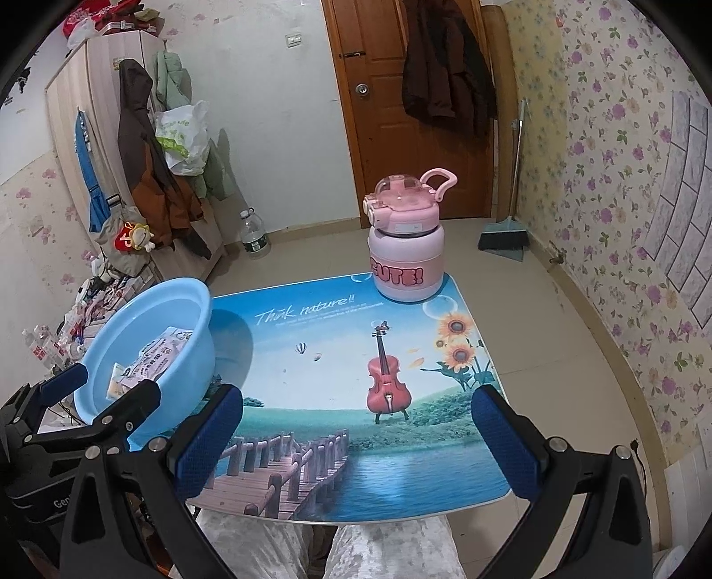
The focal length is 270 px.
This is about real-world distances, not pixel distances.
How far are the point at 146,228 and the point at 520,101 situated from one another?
197.2 cm

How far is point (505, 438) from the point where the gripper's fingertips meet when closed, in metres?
0.074

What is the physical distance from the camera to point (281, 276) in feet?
4.985

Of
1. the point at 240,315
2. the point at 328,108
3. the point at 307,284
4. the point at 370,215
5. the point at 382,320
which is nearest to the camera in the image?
the point at 370,215

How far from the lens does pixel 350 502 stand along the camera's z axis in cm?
19.1

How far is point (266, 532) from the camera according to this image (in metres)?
0.222

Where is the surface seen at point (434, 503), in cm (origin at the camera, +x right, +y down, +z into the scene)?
(6.6, 16.7, 17.9)

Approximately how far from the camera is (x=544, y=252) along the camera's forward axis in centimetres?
119.4

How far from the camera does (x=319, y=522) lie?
17.5 centimetres

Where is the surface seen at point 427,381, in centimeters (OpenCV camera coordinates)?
(8.3, 8.9, 30.6)

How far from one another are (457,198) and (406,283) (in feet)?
5.131

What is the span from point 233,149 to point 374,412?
1.747 metres

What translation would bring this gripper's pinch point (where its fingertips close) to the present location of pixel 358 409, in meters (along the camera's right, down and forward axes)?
(0.000, 0.079, 0.158)

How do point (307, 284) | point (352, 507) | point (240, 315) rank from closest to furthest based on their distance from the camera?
point (352, 507)
point (240, 315)
point (307, 284)

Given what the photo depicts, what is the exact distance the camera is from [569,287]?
100.7cm

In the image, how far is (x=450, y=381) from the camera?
0.298 metres

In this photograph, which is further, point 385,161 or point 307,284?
point 385,161

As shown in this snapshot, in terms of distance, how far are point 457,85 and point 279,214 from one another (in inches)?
54.46

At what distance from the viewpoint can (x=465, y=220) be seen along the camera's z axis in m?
1.700

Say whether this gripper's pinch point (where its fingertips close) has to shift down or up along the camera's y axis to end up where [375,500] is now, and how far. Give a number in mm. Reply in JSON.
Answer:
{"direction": "down", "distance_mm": 131}

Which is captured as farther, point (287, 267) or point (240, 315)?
point (287, 267)

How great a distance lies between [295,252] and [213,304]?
126.3 cm

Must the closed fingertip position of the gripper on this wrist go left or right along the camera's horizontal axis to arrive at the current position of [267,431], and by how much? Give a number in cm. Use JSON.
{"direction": "left", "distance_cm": 10.0}

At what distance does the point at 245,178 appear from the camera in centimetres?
152.7

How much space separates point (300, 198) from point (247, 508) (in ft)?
5.731

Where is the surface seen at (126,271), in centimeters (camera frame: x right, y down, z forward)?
(-106.8, -15.9, 91.6)

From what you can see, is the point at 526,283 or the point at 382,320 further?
the point at 526,283
